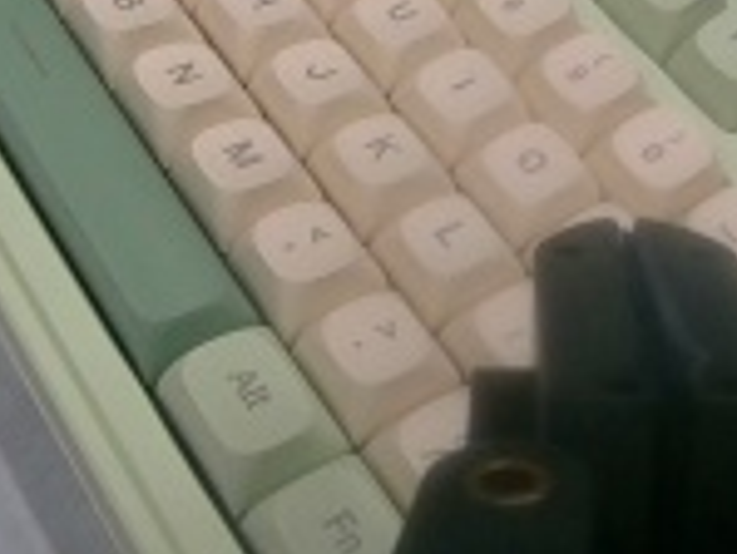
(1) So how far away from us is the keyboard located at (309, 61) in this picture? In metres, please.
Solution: 0.179 metres.
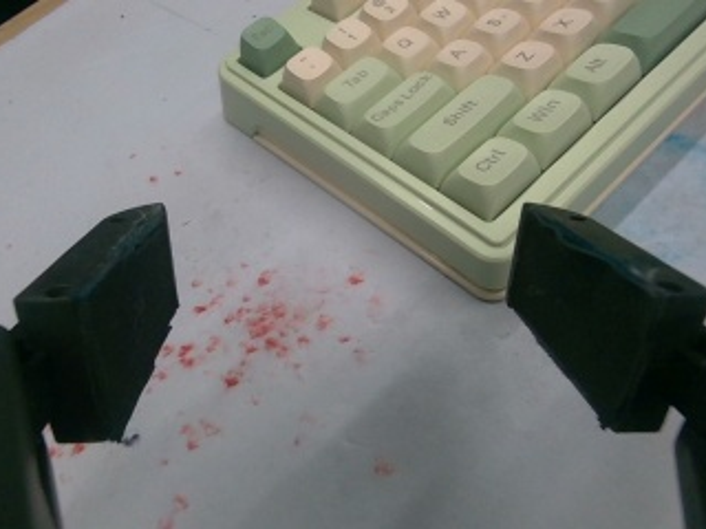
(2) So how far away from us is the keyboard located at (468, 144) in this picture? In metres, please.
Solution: 0.141 metres.
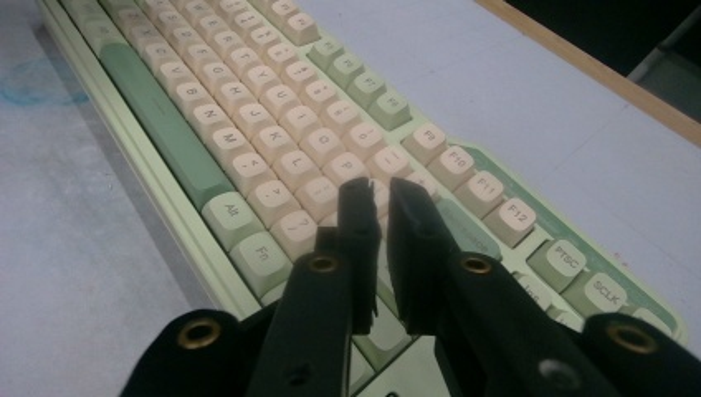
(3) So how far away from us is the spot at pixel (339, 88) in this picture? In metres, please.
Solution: 0.206 metres.
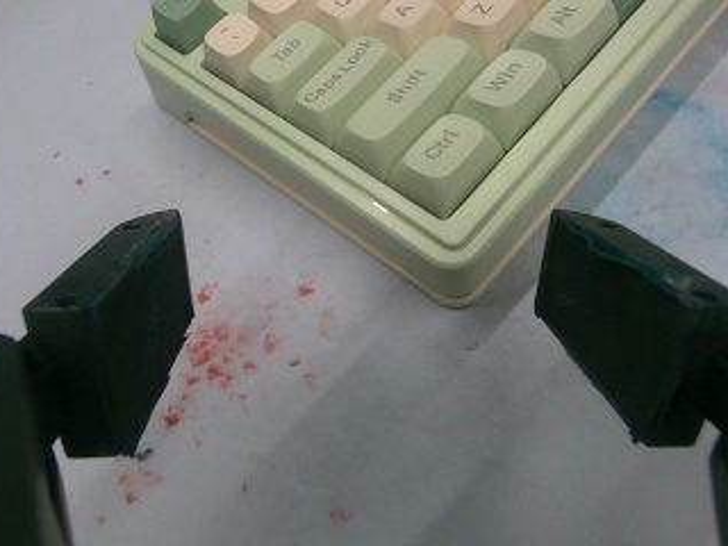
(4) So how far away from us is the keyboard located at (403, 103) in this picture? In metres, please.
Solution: 0.120 metres.
